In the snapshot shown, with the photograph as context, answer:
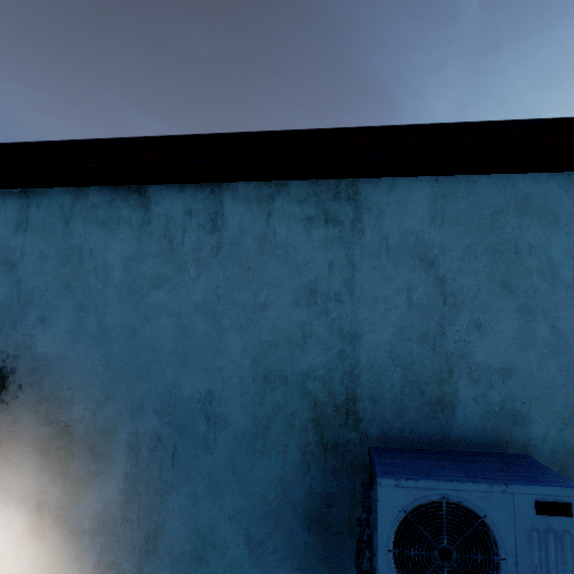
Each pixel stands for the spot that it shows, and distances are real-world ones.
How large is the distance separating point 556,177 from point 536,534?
172 centimetres

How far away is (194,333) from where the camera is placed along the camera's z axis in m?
2.05

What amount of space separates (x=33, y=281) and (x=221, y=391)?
53.1 inches

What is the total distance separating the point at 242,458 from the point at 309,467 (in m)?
0.37

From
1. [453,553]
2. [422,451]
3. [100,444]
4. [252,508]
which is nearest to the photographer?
[453,553]

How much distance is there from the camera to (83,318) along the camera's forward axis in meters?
2.15

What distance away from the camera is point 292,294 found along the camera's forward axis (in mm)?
2005

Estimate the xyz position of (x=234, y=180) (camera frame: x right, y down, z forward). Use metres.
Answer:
(-0.30, -0.62, 2.10)

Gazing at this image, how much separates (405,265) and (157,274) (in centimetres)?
142

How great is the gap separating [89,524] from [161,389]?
0.84m

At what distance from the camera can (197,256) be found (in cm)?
210

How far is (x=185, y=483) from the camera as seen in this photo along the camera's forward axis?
1954 mm

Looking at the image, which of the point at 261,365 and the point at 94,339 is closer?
the point at 261,365

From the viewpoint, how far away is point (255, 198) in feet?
6.89

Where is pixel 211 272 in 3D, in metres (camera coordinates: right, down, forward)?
(-0.44, -0.08, 2.08)

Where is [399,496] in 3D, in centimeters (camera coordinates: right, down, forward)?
(46, 85, 142)

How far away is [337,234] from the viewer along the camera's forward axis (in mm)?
2015

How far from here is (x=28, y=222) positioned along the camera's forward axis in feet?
7.45

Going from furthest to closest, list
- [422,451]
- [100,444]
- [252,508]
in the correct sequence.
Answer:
1. [100,444]
2. [252,508]
3. [422,451]

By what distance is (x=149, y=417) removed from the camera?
2.02 metres

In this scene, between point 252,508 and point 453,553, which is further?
point 252,508

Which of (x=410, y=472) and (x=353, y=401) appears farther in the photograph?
(x=353, y=401)

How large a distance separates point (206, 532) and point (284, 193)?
1.92 meters
